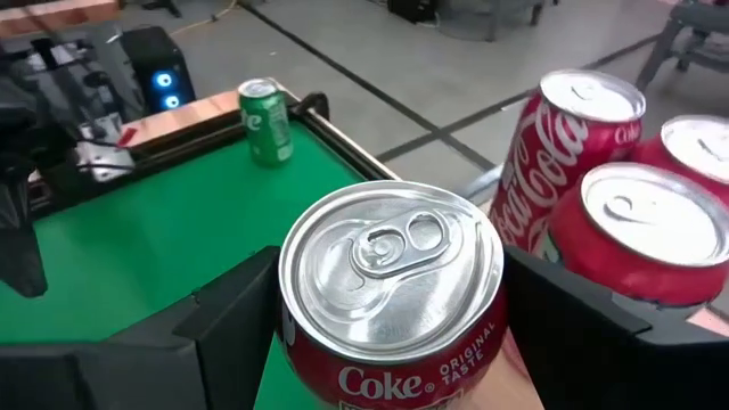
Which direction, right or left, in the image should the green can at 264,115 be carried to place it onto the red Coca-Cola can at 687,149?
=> Right
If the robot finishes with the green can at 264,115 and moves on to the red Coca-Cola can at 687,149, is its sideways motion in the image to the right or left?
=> Right
